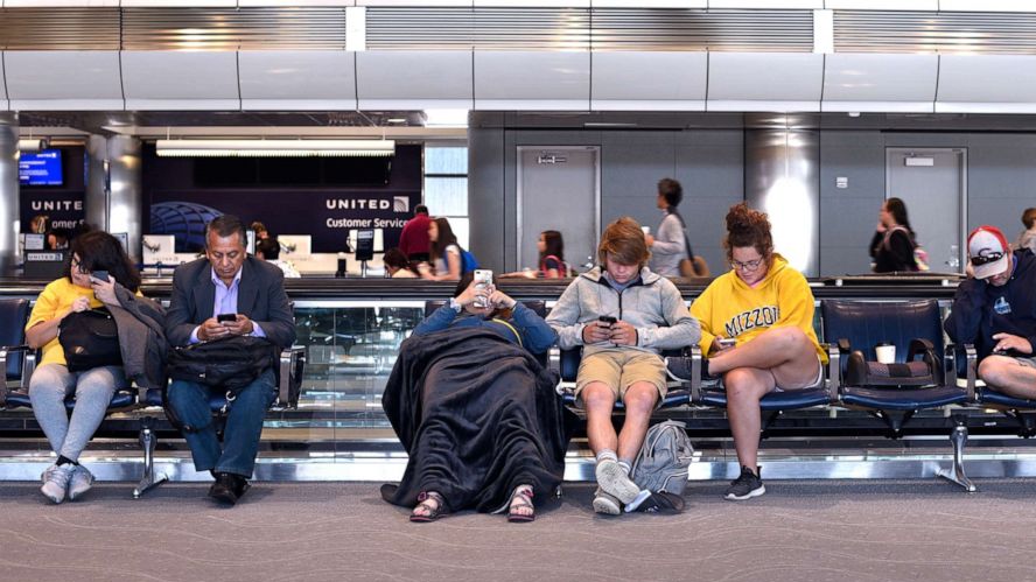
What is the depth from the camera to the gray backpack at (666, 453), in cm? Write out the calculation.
Edge pixels: (666, 420), (666, 493)
Real size across the view ≈ 29.9 cm
Size in pixels = 493 - 420 = 73 px
Focal length ≈ 1310 px
Depth = focal length × real size / size in pixels = 1310 × 29.9 / 73 = 536.6 cm
